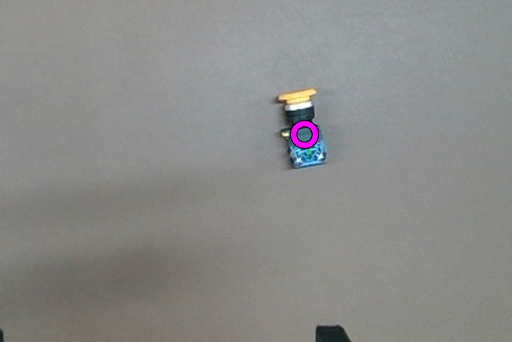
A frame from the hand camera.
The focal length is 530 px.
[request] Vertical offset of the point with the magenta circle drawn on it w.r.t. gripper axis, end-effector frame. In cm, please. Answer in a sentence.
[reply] Shift 2.8 cm up to line up.
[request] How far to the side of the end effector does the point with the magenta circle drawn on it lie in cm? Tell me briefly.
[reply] Best guess: 12.5 cm to the right.
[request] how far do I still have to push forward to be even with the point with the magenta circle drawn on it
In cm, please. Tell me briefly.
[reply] About 37.5 cm.
